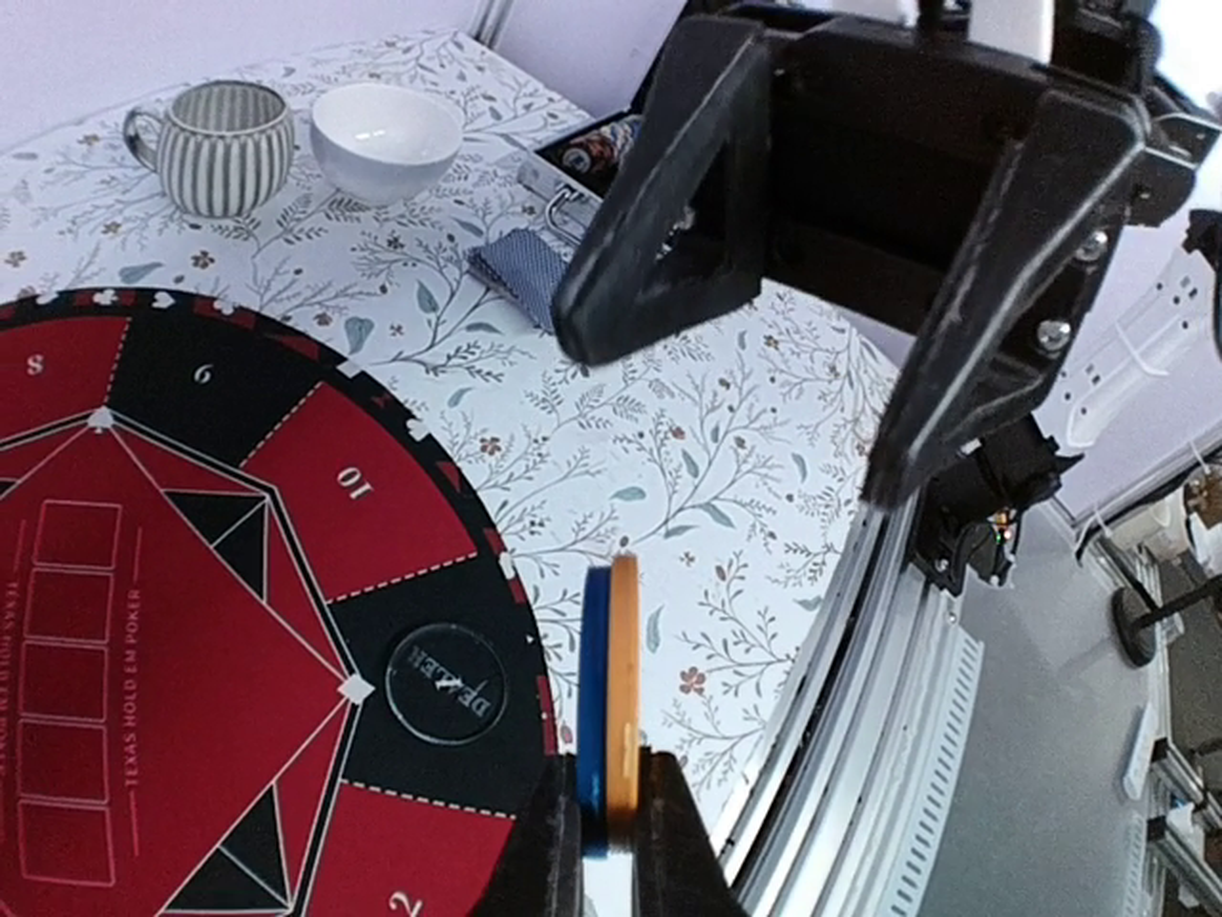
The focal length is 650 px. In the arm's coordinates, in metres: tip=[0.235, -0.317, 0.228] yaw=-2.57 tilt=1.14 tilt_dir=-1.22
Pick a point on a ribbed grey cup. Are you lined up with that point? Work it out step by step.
Ribbed grey cup: at (222, 153)
Going straight down, the gripper lands at: (400, 826)
Gap right in the picture: about -0.200 m
Gap up in the picture: about 0.338 m
Picture right, in the arm's axes = (cos(yaw), sin(yaw)) = (cos(-2.57), sin(-2.57)) = (-0.841, -0.541)
Picture up, in the arm's axes = (-sin(yaw), cos(yaw)) = (0.541, -0.841)
Move = gap right * picture right + gap up * picture up = -0.200 * (-0.841, -0.541) + 0.338 * (0.541, -0.841) = (0.351, -0.176) m
Target = tip + move = (0.235, -0.317) + (0.351, -0.176) = (0.586, -0.493) m
Length of the move = sqrt(0.351^2 + (-0.176)^2) = 0.393 m
Lined up (within 0.02 m)? 0.393 >= 0.02, so no
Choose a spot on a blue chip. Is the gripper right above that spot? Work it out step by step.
Blue chip: at (596, 606)
Going straight down, the gripper lands at: (400, 826)
Gap right in the picture: about -0.011 m, ignoring height (the point only appears right of the landing spot because of the viewpoint)
Gap up in the picture: about 0.021 m
Picture right, in the arm's axes = (cos(yaw), sin(yaw)) = (cos(-2.57), sin(-2.57)) = (-0.841, -0.541)
Picture up, in the arm's axes = (-sin(yaw), cos(yaw)) = (0.541, -0.841)
Move = gap right * picture right + gap up * picture up = -0.011 * (-0.841, -0.541) + 0.021 * (0.541, -0.841) = (0.021, -0.012) m
Target = tip + move = (0.235, -0.317) + (0.021, -0.012) = (0.256, -0.329) m
Length of the move = sqrt(0.021^2 + (-0.012)^2) = 0.024 m
Lined up (within 0.02 m)? 0.024 >= 0.02, so no
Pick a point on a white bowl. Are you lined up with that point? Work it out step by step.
White bowl: at (388, 161)
Going straight down, the gripper lands at: (400, 826)
Gap right in the picture: about -0.094 m
Gap up in the picture: about 0.378 m
Picture right, in the arm's axes = (cos(yaw), sin(yaw)) = (cos(-2.57), sin(-2.57)) = (-0.841, -0.541)
Picture up, in the arm's axes = (-sin(yaw), cos(yaw)) = (0.541, -0.841)
Move = gap right * picture right + gap up * picture up = -0.094 * (-0.841, -0.541) + 0.378 * (0.541, -0.841) = (0.284, -0.267) m
Target = tip + move = (0.235, -0.317) + (0.284, -0.267) = (0.519, -0.584) m
Length of the move = sqrt(0.284^2 + (-0.267)^2) = 0.390 m
Lined up (within 0.02 m)? 0.390 >= 0.02, so no
